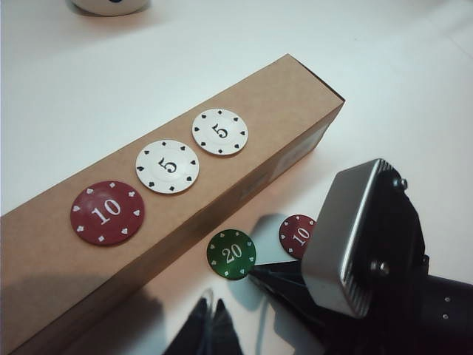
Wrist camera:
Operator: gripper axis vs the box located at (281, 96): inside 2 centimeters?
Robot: Nope.
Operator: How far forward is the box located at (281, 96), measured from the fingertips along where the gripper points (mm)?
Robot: About 192 millimeters.
